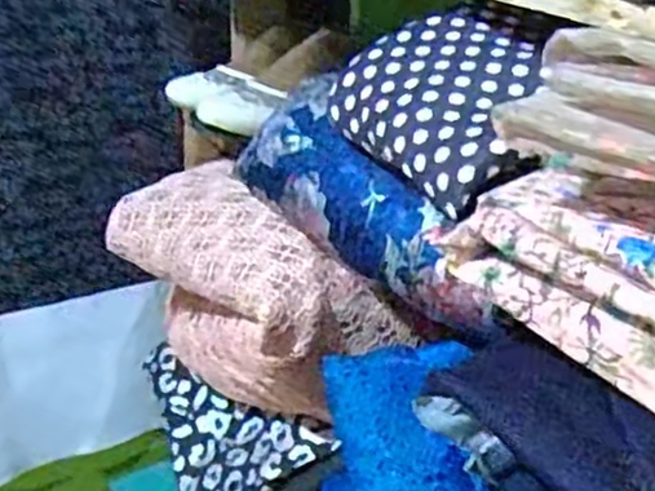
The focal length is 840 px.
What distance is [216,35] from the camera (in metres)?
0.99

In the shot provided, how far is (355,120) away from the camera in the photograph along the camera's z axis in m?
0.57

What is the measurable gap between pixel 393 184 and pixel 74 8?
482mm

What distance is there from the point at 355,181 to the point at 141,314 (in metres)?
0.61

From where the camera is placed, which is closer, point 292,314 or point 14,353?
point 292,314

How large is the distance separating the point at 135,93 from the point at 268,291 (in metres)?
0.46

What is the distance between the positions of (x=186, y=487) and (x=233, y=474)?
6.0 centimetres

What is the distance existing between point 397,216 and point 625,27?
0.615 feet

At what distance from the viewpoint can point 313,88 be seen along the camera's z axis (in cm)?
67.8

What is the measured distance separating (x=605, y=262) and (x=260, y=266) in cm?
31.2

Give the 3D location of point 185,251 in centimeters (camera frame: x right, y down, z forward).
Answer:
(-11.7, 0.5, 69.9)

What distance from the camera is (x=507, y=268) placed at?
43.0 cm

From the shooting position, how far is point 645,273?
14.60 inches

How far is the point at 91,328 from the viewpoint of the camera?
3.619 ft

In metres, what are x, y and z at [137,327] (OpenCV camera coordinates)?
(-0.251, 0.109, 1.126)

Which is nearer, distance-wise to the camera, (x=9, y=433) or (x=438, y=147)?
(x=438, y=147)

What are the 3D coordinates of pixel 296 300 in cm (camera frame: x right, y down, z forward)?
(-2.3, 4.0, 61.8)

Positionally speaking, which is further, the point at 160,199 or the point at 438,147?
the point at 160,199

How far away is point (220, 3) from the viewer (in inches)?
37.69

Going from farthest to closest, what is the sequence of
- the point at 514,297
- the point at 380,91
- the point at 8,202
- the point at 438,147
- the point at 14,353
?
the point at 14,353, the point at 8,202, the point at 380,91, the point at 438,147, the point at 514,297

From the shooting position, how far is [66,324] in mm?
1083

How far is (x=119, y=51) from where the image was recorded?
37.14 inches

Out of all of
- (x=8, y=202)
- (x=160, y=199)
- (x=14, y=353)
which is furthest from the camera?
(x=14, y=353)
